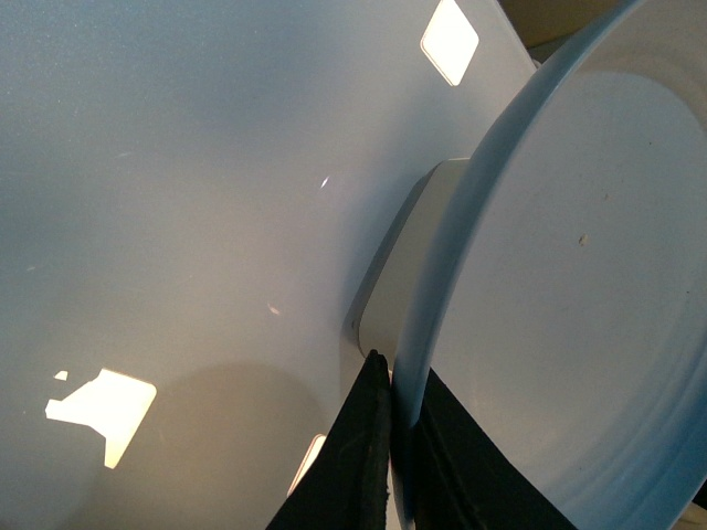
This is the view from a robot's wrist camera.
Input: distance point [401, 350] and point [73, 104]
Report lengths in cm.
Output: 32 centimeters
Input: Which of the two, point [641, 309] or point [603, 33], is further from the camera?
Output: point [641, 309]
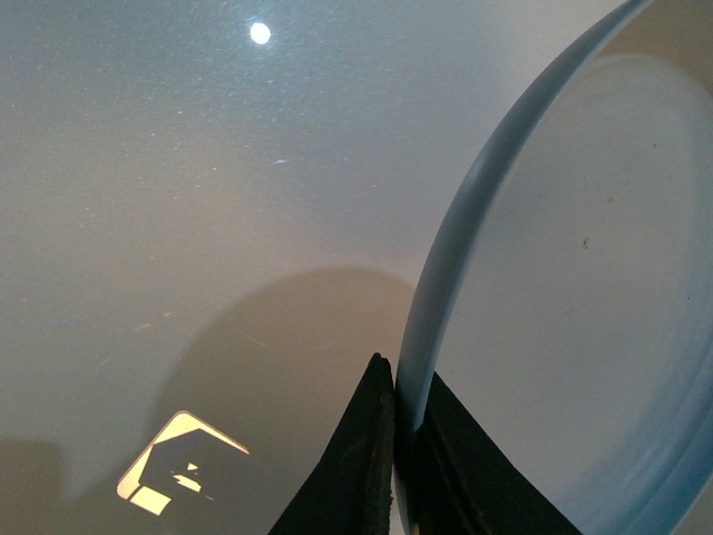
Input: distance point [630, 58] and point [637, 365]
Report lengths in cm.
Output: 12 centimeters
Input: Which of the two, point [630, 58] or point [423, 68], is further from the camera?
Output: point [423, 68]
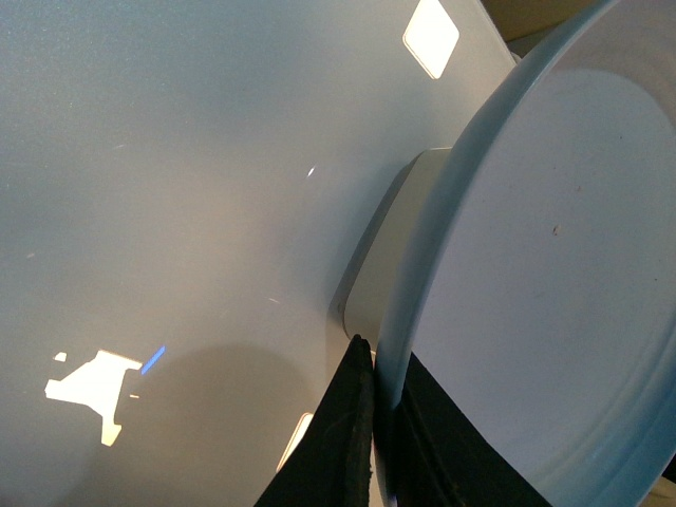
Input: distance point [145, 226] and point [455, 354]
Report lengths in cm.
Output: 29 centimeters
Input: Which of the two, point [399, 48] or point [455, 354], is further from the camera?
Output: point [399, 48]
